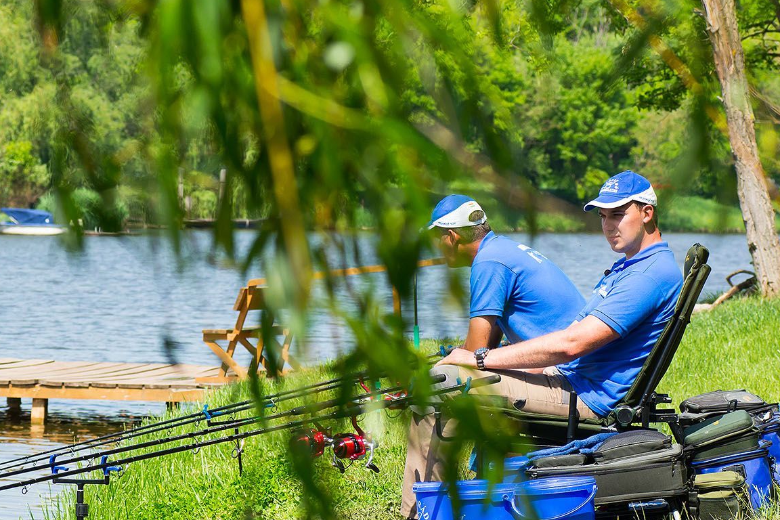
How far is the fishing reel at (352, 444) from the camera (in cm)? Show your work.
Edge pixels: (352, 417), (377, 473)
Real size: about 30.9 cm
Size in the image = sqrt((377 - 352)^2 + (473 - 417)^2) = 61 px
Focal length: about 2770 px
Distance = focal length * real size / size in the image = 2770 * 30.9 / 61 = 1403.2 cm
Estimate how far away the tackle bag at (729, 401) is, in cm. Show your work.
Edge pixels: (679, 409), (768, 404)
Real size: about 35.2 cm
Size in the image = sqrt((768 - 679)^2 + (409 - 404)^2) = 89 px
Distance = focal length * real size / size in the image = 2770 * 35.2 / 89 = 1095.6 cm
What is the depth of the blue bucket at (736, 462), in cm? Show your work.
Edge pixels: (693, 472), (772, 472)
Real size: about 29.9 cm
Size in the image = 772 - 693 = 79 px
Distance = focal length * real size / size in the image = 2770 * 29.9 / 79 = 1048.4 cm
